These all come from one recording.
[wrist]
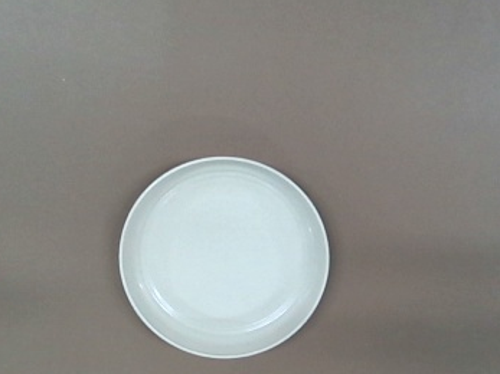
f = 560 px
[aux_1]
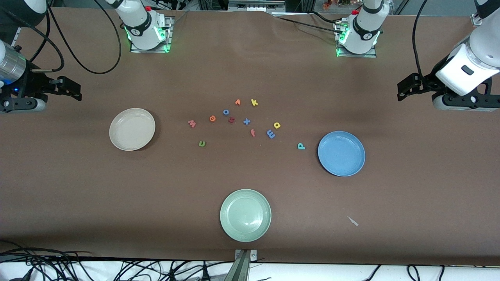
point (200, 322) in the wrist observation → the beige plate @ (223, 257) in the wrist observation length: 2.9 in
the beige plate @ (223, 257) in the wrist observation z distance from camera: 21.4 in
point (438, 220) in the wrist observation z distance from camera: 21.3 in
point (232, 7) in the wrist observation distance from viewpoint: 20.3 in
